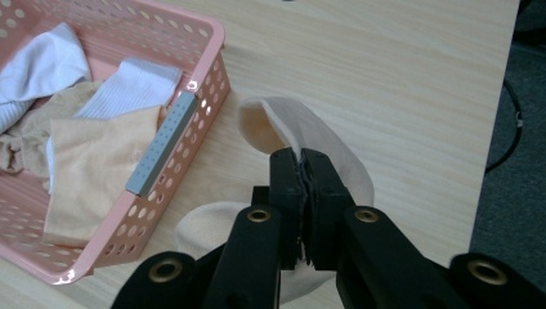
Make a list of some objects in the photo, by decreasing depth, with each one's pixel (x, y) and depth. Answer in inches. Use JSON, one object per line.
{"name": "white sock", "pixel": [53, 61], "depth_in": 12.1}
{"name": "pink plastic basket", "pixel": [110, 31], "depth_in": 11.8}
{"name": "white sock", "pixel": [137, 84], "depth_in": 11.5}

